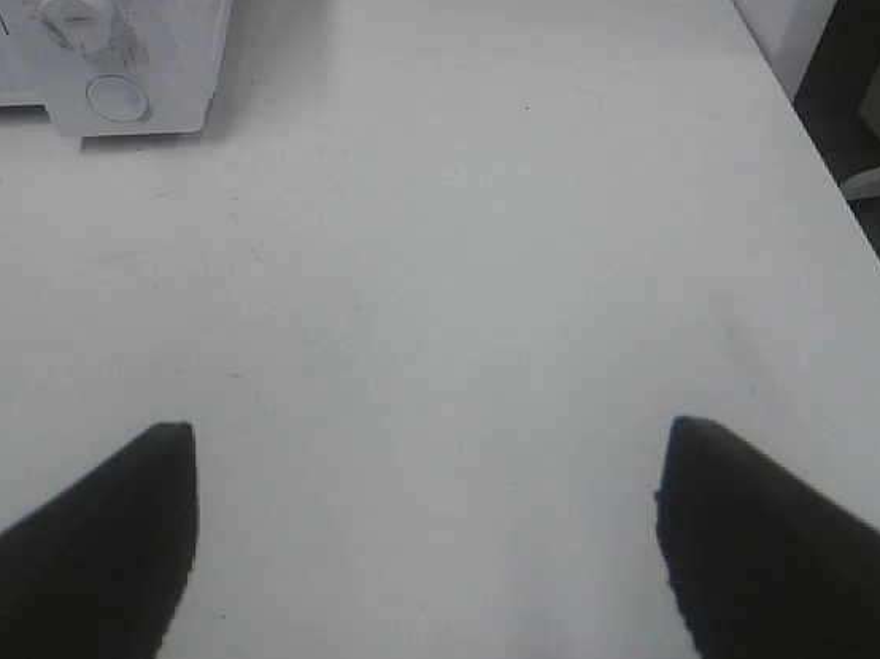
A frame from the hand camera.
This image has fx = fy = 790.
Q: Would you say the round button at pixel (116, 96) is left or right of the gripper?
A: left
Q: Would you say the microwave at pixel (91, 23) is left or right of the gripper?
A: left
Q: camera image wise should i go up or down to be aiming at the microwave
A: up
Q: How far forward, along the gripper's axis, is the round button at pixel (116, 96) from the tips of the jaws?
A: 39.6 cm
